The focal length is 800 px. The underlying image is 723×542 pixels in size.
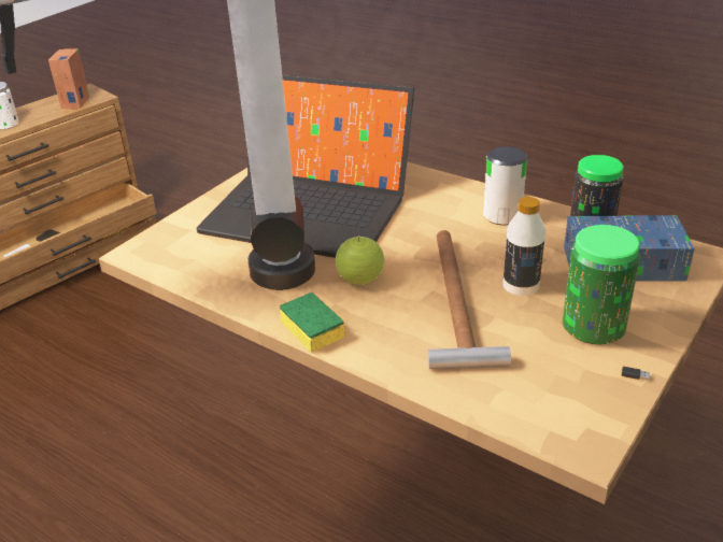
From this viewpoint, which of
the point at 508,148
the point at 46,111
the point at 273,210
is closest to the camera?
the point at 273,210

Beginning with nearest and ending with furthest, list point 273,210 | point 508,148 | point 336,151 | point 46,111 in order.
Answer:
point 273,210 < point 508,148 < point 336,151 < point 46,111

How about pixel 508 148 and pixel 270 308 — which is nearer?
pixel 270 308

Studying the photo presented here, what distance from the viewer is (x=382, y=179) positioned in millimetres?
1483

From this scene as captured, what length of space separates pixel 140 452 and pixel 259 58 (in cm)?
134.1

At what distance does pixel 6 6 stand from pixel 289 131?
589 mm

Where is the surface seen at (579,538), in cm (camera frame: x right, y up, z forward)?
(49.1, -60.4, 183.9)

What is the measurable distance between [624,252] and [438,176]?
557mm

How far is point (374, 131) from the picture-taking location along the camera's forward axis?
4.814 feet

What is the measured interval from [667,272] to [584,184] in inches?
7.37

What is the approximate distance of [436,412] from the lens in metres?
1.04

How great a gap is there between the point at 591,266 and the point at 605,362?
0.14 metres

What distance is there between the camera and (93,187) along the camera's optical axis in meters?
2.80

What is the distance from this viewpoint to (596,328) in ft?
3.67

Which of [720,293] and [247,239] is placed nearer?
[720,293]

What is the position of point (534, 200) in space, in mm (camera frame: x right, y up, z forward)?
(250, 102, 1179)

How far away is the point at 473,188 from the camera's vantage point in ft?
4.97

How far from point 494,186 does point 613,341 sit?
0.36 m

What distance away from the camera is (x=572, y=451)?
981mm

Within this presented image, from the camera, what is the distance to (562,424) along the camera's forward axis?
1.02 m

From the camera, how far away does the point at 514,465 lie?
201.8 cm

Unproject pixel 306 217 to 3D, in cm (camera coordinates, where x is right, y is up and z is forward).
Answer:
(-9.9, 9.5, 142.8)

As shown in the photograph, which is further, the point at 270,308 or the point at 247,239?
the point at 247,239
